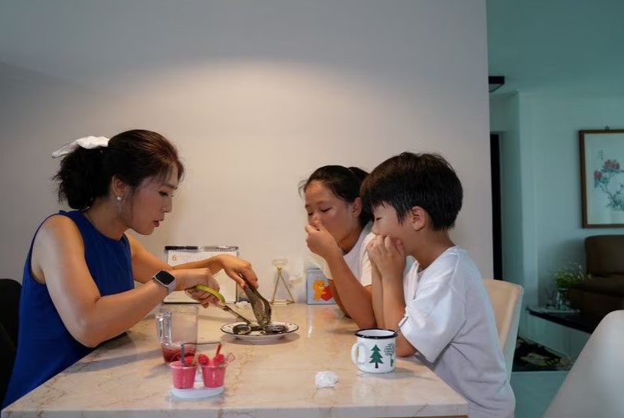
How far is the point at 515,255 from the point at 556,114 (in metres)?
1.64

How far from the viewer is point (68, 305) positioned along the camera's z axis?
3.41 ft

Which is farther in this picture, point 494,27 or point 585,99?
point 585,99

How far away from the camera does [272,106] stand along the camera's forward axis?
218 centimetres

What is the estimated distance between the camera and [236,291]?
6.66ft

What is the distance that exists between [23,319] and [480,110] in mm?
1899

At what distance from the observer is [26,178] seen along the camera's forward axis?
2112 mm

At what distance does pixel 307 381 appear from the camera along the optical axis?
0.92 m

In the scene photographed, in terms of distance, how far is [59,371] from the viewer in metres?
1.10

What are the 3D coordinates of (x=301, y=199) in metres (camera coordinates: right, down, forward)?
(-0.05, -0.04, 2.16)

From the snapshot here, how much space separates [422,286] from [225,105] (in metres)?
1.38

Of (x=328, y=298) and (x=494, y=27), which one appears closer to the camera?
(x=328, y=298)

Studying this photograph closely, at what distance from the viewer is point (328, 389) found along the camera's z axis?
875mm

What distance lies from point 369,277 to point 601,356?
26.3 inches

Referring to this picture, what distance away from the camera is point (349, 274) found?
1359mm

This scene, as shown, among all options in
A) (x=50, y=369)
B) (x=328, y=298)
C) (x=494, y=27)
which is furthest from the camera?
(x=494, y=27)

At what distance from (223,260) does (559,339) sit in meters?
3.93

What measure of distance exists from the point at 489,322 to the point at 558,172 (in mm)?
5083

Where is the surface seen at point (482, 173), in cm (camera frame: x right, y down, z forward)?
(73, -15, 219)

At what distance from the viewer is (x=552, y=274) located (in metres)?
5.52

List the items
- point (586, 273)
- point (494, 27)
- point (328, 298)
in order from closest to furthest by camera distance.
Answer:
point (328, 298)
point (494, 27)
point (586, 273)

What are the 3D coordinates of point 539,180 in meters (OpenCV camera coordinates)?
(2.47, -0.30, 5.57)

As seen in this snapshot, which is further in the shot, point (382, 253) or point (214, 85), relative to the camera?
point (214, 85)
